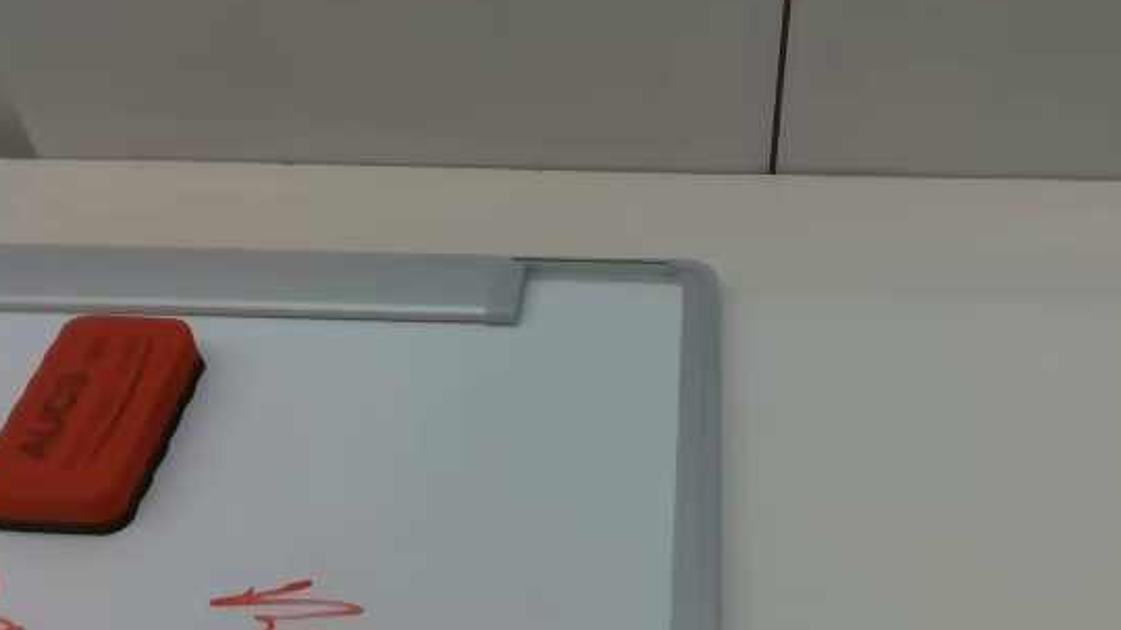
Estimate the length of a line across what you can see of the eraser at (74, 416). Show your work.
Real size ≈ 6.2 cm
Endpoints: (25, 392), (161, 460)
Size in the image = √((161 − 25)² + (460 − 392)²) = 152 px
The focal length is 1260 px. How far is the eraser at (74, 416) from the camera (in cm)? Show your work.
Depth = focal length × real size / size in the image = 1260 × 6.2 / 152 = 51.4 cm
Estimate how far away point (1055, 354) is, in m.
0.560
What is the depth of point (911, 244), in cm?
61.7
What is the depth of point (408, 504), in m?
0.494
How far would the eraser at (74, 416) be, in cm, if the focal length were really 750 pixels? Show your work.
Depth = focal length × real size / size in the image = 750 × 6.2 / 152 = 30.6 cm
